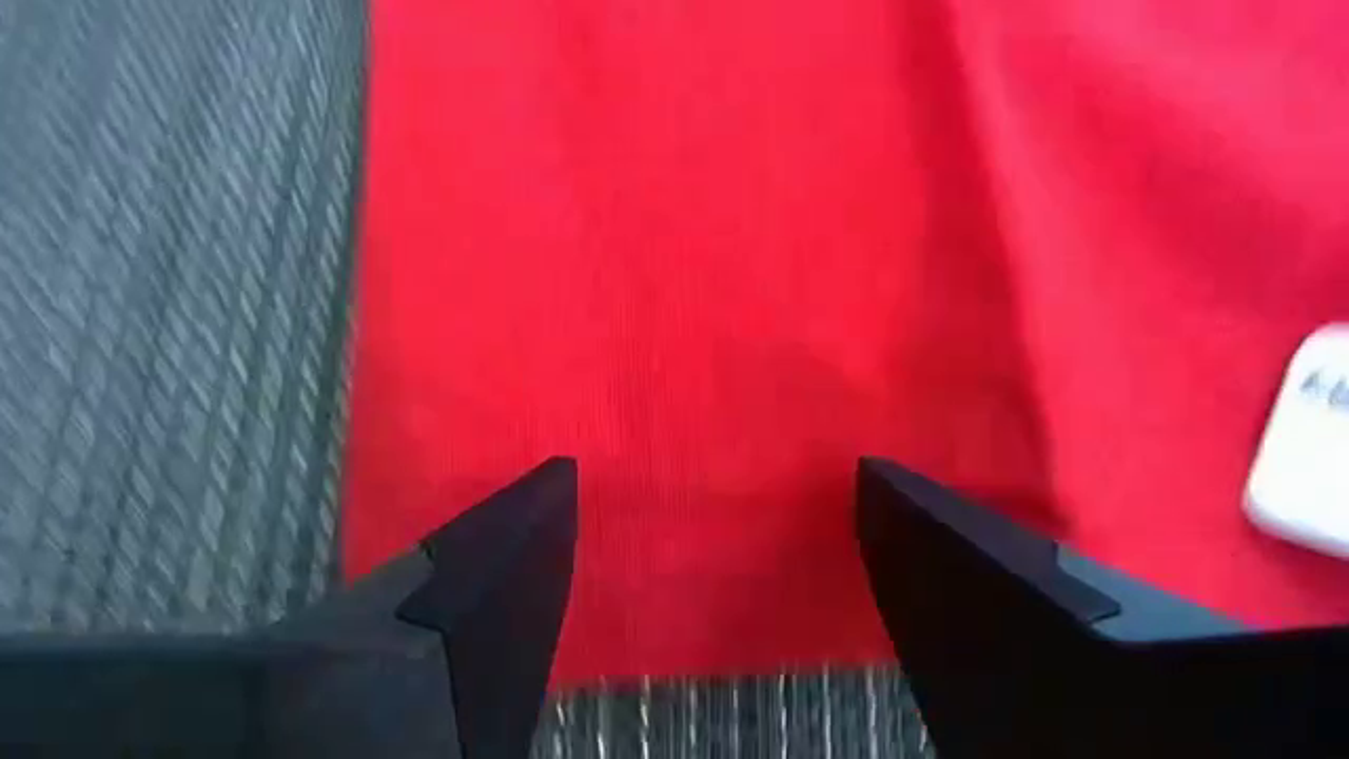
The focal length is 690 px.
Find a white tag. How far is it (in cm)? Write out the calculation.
Position in the image: (1299, 471)
Endpoints: (1297, 351), (1297, 540)
Size in the image = 540 − 351 = 189 px
True size ≈ 3.3 cm
Distance from the camera = focal length × true size ÷ size in the image = 690 × 3.3 ÷ 189 = 12.0 cm
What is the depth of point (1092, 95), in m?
0.133
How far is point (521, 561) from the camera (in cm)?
7.7
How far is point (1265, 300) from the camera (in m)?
0.124
